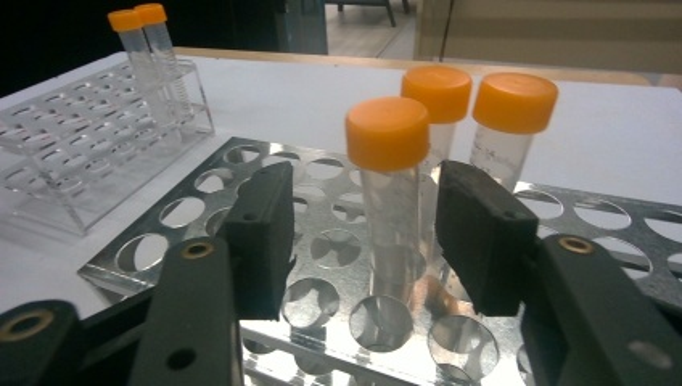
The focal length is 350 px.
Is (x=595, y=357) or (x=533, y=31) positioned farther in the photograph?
(x=533, y=31)

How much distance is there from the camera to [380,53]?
2729 millimetres

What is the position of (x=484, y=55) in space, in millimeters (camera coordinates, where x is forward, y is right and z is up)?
(1480, 613, 585)

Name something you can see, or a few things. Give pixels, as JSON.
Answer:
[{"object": "metal rack", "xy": [200, 234]}]

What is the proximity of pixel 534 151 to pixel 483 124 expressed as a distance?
9.32 inches

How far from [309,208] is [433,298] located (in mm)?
63

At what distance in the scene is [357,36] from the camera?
316.2 cm

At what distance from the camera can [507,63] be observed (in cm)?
146.9

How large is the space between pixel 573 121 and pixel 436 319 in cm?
32.7

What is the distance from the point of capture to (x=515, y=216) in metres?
0.07

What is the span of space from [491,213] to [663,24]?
1.68 meters

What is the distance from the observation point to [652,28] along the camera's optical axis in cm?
122.8

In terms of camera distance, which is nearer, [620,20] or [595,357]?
[595,357]

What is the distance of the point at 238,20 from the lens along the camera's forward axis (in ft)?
4.67

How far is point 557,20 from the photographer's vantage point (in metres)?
1.32

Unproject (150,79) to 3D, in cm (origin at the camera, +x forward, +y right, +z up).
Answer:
(28.7, -15.7, 9.4)

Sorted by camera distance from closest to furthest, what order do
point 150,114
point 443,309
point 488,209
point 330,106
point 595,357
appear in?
point 595,357, point 488,209, point 443,309, point 150,114, point 330,106

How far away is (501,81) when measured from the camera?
98 millimetres
